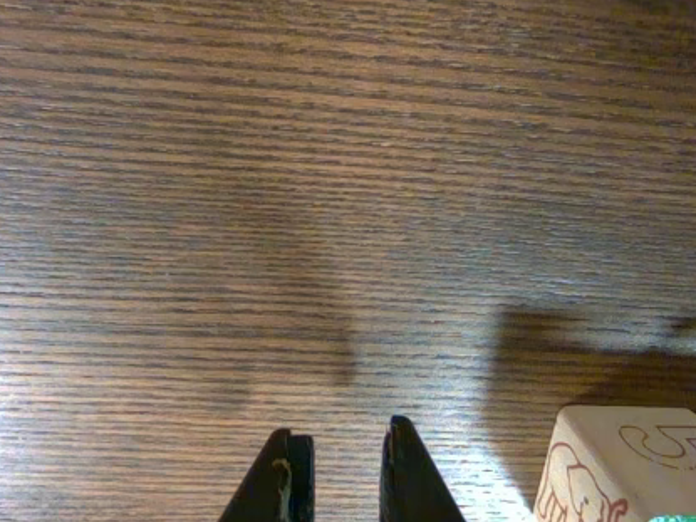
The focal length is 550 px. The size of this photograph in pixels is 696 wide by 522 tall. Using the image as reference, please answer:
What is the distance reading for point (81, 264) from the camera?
96mm

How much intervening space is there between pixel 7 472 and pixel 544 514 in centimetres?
11.3

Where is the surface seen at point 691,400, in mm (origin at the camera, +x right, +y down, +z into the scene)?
(74, 30, 119)

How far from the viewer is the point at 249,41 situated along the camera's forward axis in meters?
0.09

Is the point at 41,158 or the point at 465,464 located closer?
the point at 41,158

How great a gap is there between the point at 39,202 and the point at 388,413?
77mm

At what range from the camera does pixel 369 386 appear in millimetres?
110

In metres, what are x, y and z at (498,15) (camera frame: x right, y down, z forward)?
(0.025, -0.040, 0.090)

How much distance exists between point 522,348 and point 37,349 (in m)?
0.09

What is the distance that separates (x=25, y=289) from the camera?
97 millimetres

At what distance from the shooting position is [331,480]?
116 mm

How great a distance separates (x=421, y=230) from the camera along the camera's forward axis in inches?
3.95

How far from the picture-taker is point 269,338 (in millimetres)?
104

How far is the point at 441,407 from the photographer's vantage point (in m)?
0.11

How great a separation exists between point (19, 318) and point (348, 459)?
0.231 feet

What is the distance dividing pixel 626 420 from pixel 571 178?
0.05 m

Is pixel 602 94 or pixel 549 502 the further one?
pixel 549 502

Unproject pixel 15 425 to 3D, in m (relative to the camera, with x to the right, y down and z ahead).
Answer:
(-0.066, 0.033, 0.105)

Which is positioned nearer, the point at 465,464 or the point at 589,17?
the point at 589,17

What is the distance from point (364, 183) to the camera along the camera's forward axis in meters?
0.10

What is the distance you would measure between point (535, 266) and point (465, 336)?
0.063ft
